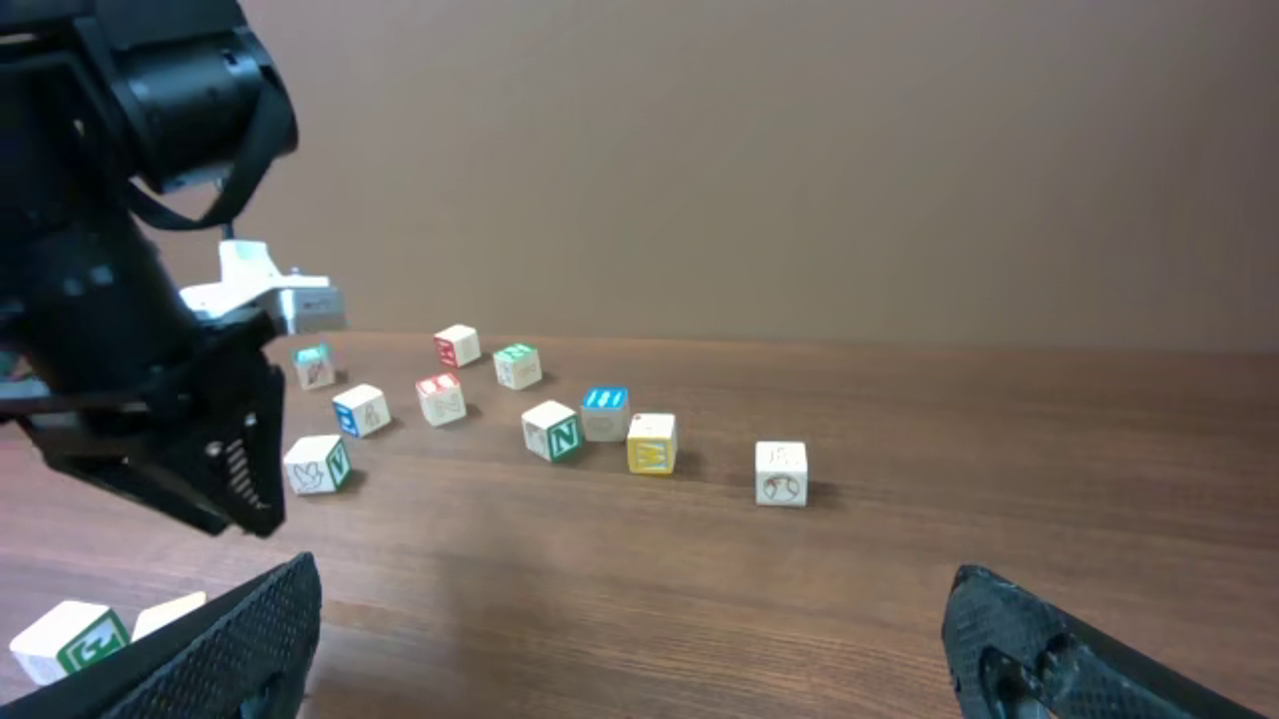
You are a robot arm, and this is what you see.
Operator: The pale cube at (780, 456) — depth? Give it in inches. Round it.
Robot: 16
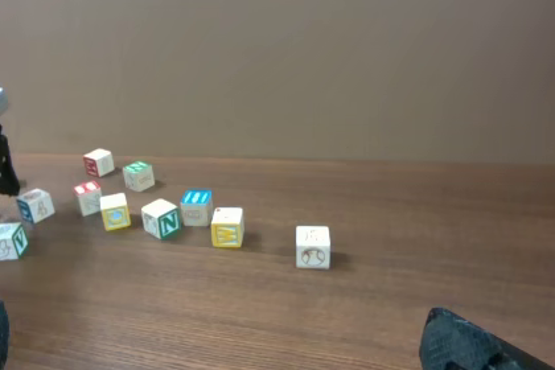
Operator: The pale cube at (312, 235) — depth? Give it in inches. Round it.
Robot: 16
